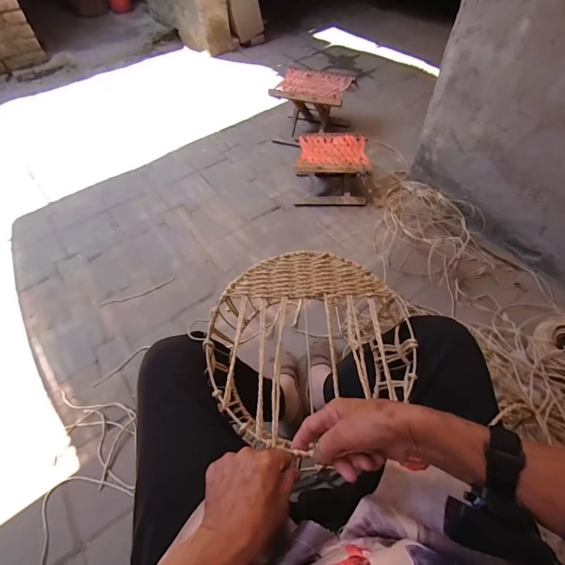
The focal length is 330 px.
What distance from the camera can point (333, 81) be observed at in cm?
151.6

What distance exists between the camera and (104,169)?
5.448ft

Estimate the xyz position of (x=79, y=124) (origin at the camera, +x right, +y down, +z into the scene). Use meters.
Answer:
(-1.112, -0.864, 1.826)

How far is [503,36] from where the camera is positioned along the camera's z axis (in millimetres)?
876

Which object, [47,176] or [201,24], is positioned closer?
[47,176]

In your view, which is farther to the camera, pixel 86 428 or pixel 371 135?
pixel 371 135

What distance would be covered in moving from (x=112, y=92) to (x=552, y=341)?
2532mm

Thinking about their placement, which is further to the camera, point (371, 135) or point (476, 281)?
point (371, 135)

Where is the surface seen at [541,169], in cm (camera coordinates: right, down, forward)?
(76.5, -33.4, 98.6)

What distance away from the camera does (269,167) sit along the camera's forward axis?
154.3cm

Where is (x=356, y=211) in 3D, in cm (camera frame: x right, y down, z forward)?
(30.1, -29.1, 136.1)

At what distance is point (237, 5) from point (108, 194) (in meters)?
1.730

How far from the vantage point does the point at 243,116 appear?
185.9 centimetres

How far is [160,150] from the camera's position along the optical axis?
1806 mm

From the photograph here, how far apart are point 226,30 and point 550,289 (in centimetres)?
233.1

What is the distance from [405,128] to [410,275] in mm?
834

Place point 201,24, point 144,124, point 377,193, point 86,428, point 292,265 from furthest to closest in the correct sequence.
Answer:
1. point 201,24
2. point 144,124
3. point 377,193
4. point 86,428
5. point 292,265

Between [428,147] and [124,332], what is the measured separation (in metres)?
1.247

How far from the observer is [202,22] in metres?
2.068

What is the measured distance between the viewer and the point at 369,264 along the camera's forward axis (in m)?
1.227

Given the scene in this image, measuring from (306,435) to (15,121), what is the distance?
229.3cm

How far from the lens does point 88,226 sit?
1322 mm

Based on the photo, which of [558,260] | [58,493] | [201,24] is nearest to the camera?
[58,493]
